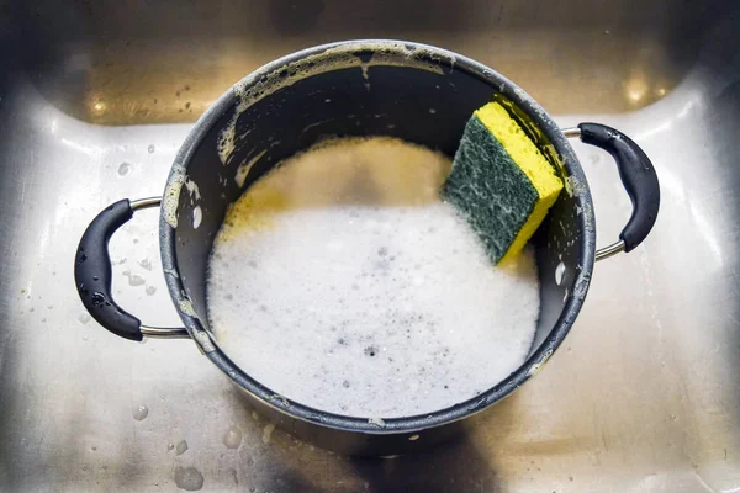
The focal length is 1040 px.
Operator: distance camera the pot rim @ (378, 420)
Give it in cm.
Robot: Approx. 54.5 centimetres.
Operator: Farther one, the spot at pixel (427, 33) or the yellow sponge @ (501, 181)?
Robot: The spot at pixel (427, 33).
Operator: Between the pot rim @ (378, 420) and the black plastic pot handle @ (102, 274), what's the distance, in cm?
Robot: Approx. 16.9 centimetres.
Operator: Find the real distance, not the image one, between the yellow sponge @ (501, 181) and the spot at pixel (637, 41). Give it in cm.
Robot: Approx. 22.1 centimetres.
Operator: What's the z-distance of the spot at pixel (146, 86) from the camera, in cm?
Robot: Approx. 77.7 centimetres.
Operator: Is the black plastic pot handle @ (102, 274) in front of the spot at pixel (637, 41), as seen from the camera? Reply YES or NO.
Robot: YES.
